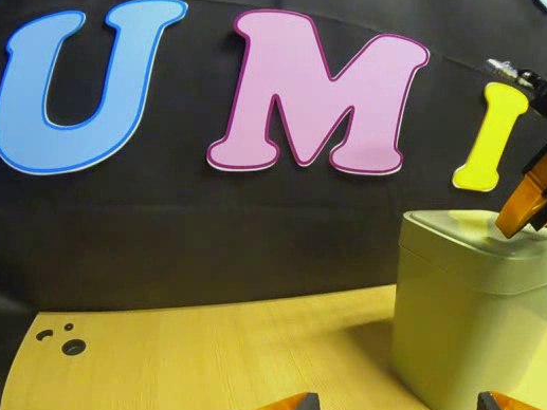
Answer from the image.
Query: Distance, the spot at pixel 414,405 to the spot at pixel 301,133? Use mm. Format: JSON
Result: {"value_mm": 504}
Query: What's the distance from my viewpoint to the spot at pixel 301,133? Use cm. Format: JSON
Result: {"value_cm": 54.6}
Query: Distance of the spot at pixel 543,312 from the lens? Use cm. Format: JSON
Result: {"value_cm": 30.1}
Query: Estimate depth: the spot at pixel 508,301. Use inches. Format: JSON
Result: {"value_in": 10.8}
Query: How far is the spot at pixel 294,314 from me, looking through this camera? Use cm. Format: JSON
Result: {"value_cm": 64.5}
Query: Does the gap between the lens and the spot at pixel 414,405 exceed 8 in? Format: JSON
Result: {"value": true}
